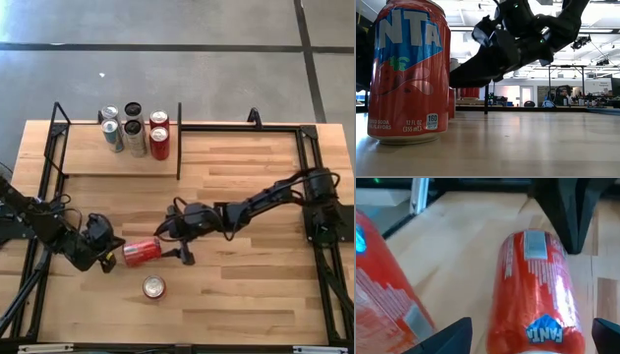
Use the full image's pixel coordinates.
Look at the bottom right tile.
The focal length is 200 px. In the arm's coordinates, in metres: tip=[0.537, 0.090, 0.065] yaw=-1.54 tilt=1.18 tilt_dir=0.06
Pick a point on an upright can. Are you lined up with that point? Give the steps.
Upright can: pixel (358, 284)
Where the gripper would land if lowered vertically: (537, 330)
Offset right in the image ≈ -0.095 m
Offset up in the image ≈ 0.014 m
Image right, in the arm's axes = (cos(yaw), sin(yaw)) = (cos(-1.54), sin(-1.54)) = (0.031, -1.000)
Image up, in the arm's axes = (-sin(yaw), cos(yaw)) = (1.000, 0.031)
Move = offset right × image right + offset up × image up = -0.095 × (0.031, -1.000) + 0.014 × (1.000, 0.031) = (0.011, 0.095) m
New position = tip + move = (0.537, 0.090) + (0.011, 0.095) = (0.548, 0.185) m
Distance to move = √(0.011² + 0.095²) = 0.096 m
Lined up (within 0.02 m)? 0.096 ≥ 0.02, so no
